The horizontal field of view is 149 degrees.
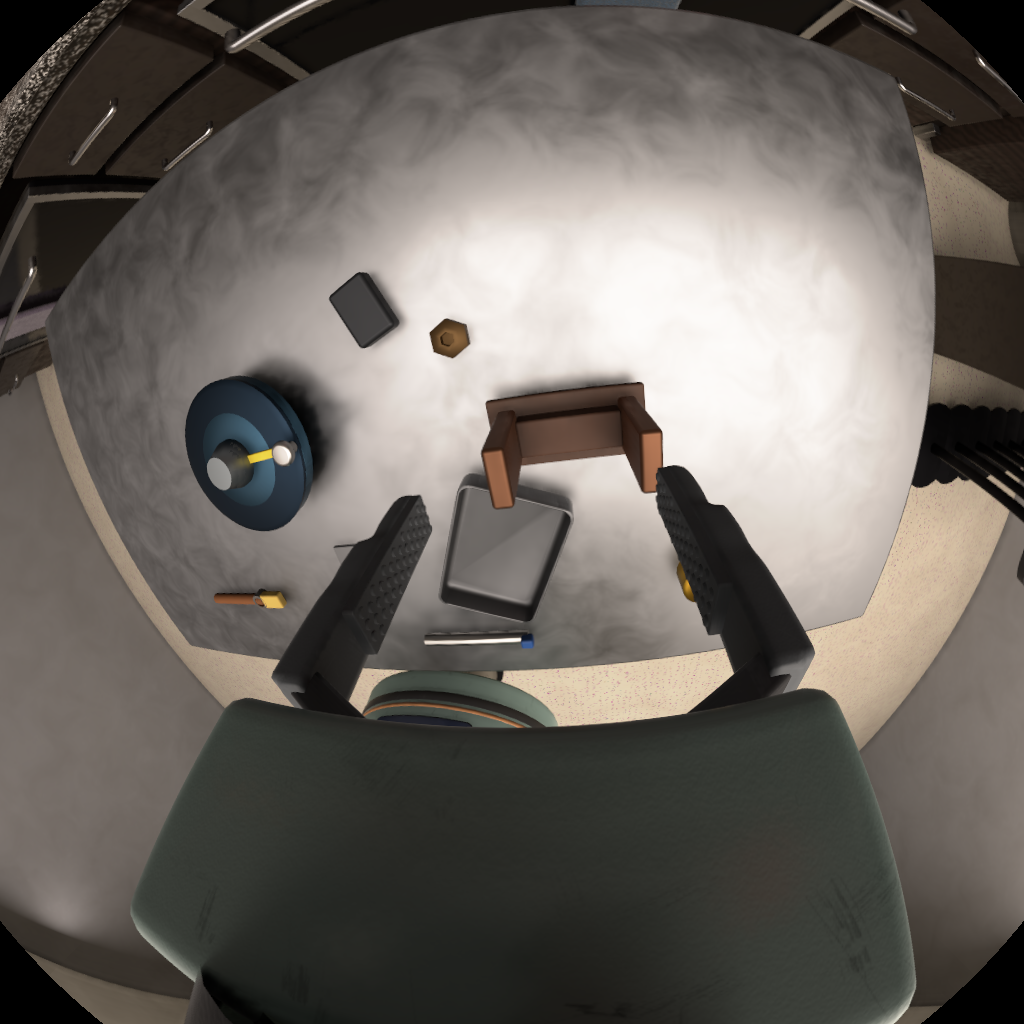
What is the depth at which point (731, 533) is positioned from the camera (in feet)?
0.279

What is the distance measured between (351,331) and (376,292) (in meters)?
0.036

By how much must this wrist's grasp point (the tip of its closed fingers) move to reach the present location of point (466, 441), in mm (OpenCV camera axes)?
(-48, -56, 195)

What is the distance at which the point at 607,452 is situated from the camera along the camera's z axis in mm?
299

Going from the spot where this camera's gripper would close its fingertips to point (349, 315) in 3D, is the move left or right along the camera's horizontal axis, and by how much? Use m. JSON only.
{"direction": "left", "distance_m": 0.135}

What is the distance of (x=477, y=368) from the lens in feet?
0.973

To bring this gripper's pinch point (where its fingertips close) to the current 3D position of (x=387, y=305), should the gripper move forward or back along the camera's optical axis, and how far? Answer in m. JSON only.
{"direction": "forward", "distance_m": 0.133}

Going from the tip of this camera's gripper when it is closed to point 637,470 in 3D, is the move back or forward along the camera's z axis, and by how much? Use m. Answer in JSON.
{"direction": "forward", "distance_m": 0.095}

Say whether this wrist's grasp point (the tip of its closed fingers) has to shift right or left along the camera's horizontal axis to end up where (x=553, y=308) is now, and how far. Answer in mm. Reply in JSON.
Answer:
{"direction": "right", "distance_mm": 22}

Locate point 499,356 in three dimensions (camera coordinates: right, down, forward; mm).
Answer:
(-10, -121, 290)

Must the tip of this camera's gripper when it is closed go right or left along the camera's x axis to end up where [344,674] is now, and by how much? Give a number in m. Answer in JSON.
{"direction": "left", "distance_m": 0.049}

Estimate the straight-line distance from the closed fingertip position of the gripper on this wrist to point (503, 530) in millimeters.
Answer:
235

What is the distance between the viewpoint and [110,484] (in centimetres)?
40.1

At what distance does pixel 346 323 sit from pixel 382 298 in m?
0.034

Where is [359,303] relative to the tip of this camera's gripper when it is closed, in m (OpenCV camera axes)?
(-0.126, -0.155, 0.123)

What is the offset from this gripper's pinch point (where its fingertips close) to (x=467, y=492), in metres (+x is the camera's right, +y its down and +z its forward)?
(-0.049, -0.013, 0.216)

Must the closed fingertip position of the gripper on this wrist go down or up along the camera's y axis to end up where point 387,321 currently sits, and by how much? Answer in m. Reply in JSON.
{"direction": "up", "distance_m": 0.140}

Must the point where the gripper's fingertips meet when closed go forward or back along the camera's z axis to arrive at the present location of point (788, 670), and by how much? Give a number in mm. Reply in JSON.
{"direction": "back", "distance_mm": 83}

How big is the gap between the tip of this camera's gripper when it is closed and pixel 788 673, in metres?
0.096

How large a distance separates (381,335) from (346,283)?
0.052m
